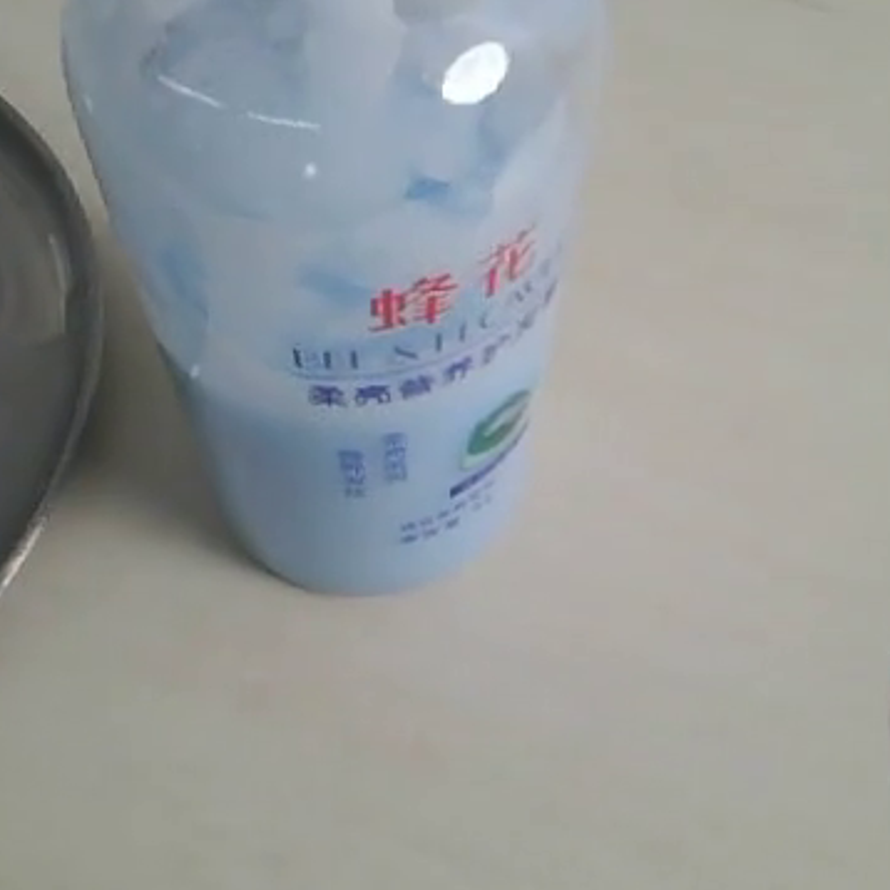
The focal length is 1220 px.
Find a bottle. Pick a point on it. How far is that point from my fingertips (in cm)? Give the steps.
Where the fingertips would meet: pixel (422, 702), depth ≈ 12.0 cm
Bottle: pixel (336, 11), depth ≈ 17.3 cm
Ahead = object depth − fingertip depth = 17.3 − 12.0 = 5.3 cm
Right of the fingertips ≈ -1.1 cm
Down from the fingertips ≈ -8.3 cm
Distance = √(ahead² + right² + down²) = √(5.3² + (-1.1)² + (-8.3)²) = 9.9 cm
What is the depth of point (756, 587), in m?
0.321
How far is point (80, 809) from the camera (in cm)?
29.9
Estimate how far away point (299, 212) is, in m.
0.184
